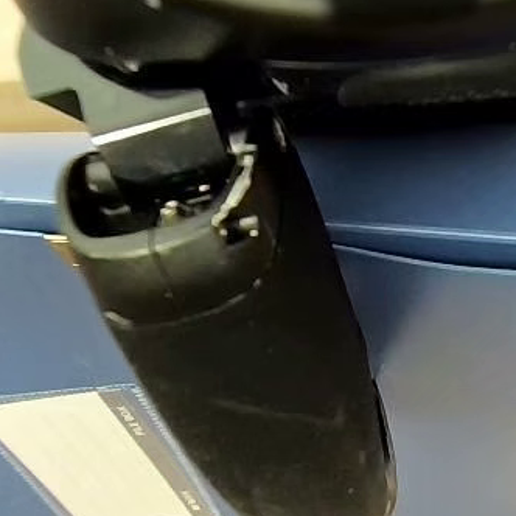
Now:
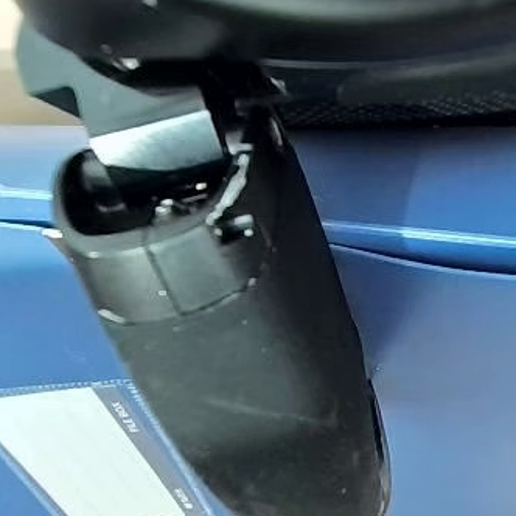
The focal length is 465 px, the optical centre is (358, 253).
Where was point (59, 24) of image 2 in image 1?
on the gripper
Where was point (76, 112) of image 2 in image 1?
on the gripper
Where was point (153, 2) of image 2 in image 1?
on the gripper
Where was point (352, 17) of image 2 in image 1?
on the gripper
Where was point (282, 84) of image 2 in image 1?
on the gripper
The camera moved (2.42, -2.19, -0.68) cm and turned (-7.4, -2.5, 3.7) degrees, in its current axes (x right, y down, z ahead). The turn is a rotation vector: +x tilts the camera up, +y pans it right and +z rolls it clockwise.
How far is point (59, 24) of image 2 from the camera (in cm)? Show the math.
Match in image 1: it moves with the camera, so can't triangulate
Depth ≈ 4.9 cm
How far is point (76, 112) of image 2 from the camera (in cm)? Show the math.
Match in image 1: it moves with the camera, so can't triangulate
Depth ≈ 6.2 cm
